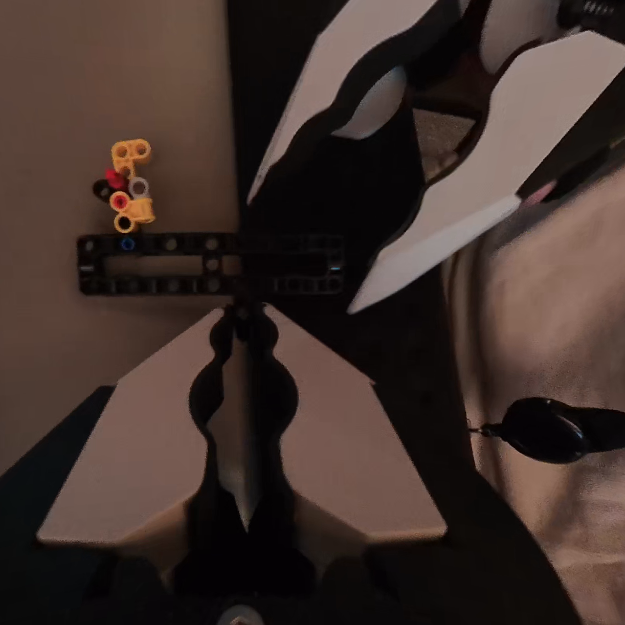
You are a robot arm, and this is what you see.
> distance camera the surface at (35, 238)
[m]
approximately 0.154 m
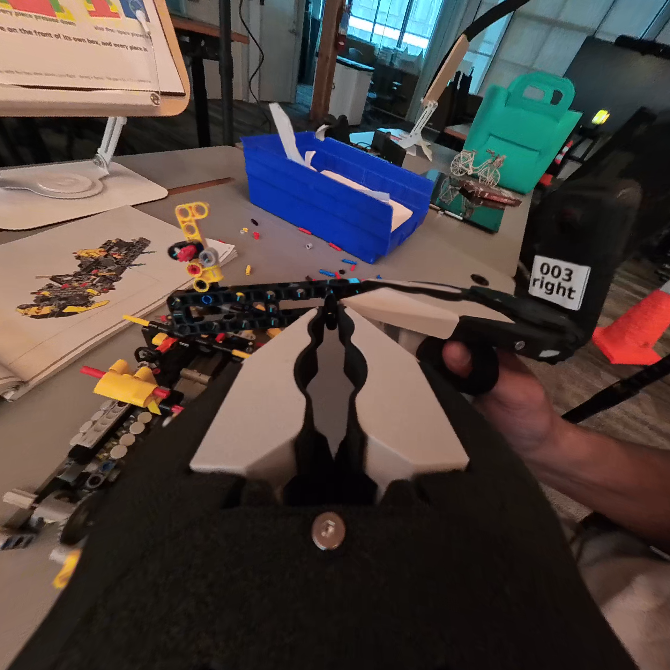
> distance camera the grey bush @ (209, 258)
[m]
approximately 0.142 m
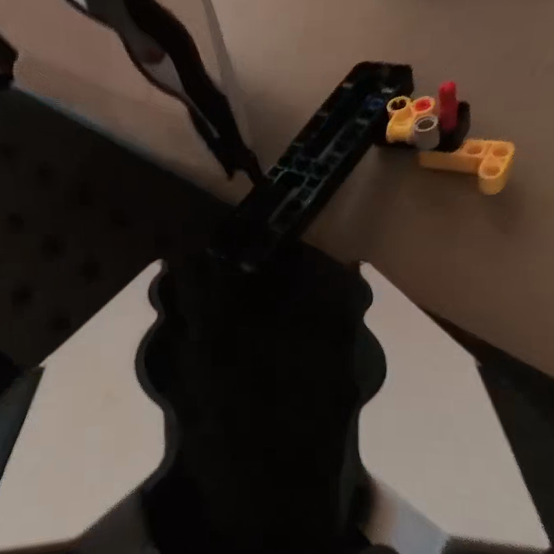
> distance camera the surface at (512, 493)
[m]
approximately 0.066 m
